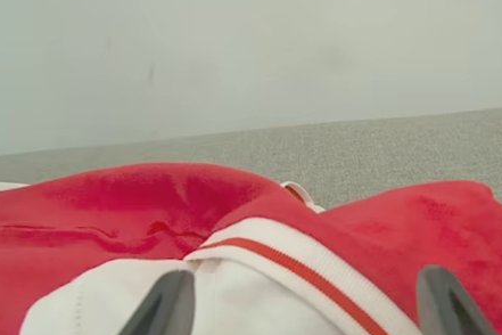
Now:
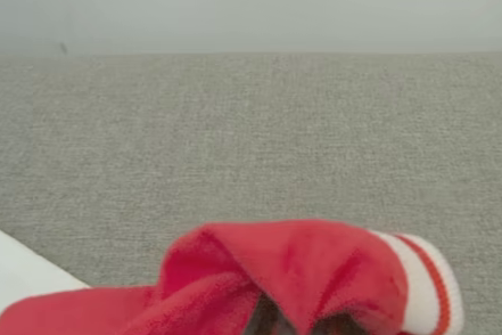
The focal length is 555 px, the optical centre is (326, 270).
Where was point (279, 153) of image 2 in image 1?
[329, 162]
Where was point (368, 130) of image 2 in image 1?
[395, 146]
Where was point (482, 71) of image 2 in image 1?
[483, 112]
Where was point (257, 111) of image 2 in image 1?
[310, 144]
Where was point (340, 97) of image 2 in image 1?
[373, 133]
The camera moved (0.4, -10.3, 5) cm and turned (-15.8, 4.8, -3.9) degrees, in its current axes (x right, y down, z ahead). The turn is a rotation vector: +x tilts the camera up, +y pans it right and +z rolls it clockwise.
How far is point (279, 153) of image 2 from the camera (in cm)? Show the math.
Match in image 1: (329, 162)
Lens distortion: small
Corrected for the turn = (329, 162) rotated by (15.8, -4.8, 3.9) degrees = (294, -12)
Parallax in y = -12 - 153 = -165 px
Pixels from centre = -12 - 270 = -282 px
Depth = (focal length * move down - pixels from centre * move ahead) / parallax = (555 * (-10.3) - (-282) * 5) / (-165) = (-5716.5 - (-1410)) / (-165) = -4306.5 / (-165) = 26.1 cm
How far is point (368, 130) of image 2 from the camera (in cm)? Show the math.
Match in image 1: (395, 146)
Lens distortion: small
Corrected for the turn = (395, 146) rotated by (15.8, -4.8, 3.9) degrees = (367, -24)
Parallax in y = -24 - 130 = -154 px
Pixels from centre = -24 - 270 = -294 px
Depth = (focal length * move down - pixels from centre * move ahead) / parallax = (555 * (-10.3) - (-294) * 5) / (-154) = (-5716.5 - (-1470)) / (-154) = -4246.5 / (-154) = 27.6 cm
